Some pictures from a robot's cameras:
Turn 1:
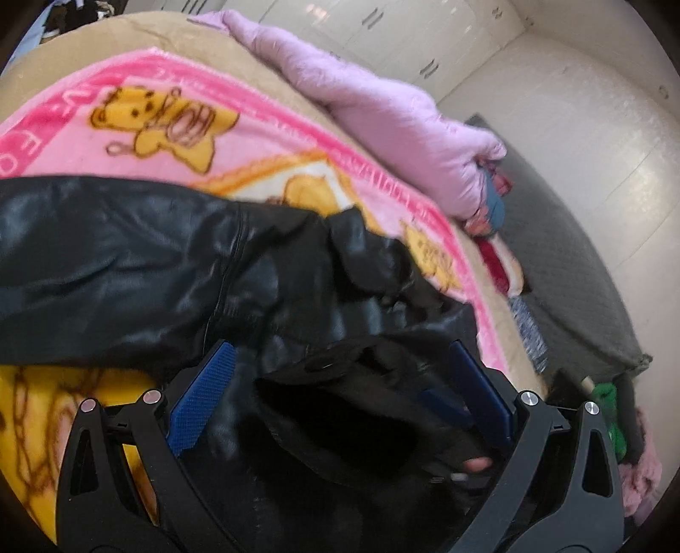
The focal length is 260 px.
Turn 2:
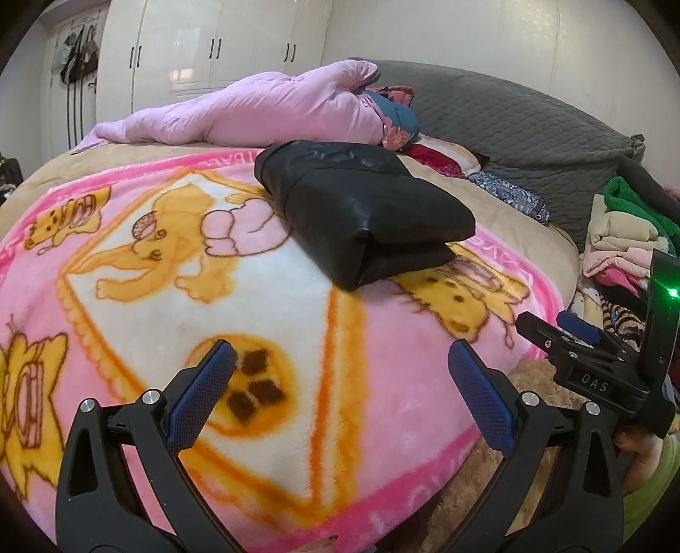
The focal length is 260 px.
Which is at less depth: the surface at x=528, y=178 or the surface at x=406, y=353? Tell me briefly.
Closer: the surface at x=406, y=353
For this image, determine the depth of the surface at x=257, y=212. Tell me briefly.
Maybe 0.409 metres.
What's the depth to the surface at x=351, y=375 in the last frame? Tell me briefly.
The camera is 0.198 metres from the surface at x=351, y=375 in the last frame.
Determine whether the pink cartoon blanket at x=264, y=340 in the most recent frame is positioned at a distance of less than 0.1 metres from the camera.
No.
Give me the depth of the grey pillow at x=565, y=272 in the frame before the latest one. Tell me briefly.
Roughly 1.017 metres.
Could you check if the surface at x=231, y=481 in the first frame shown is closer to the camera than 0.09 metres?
No.
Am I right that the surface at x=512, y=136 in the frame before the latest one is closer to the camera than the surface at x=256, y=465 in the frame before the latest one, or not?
No.
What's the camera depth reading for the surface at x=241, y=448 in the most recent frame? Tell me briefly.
It's roughly 0.138 metres from the lens.
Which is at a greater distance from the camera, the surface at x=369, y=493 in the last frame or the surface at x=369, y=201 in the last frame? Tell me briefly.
The surface at x=369, y=201 in the last frame lies farther out.
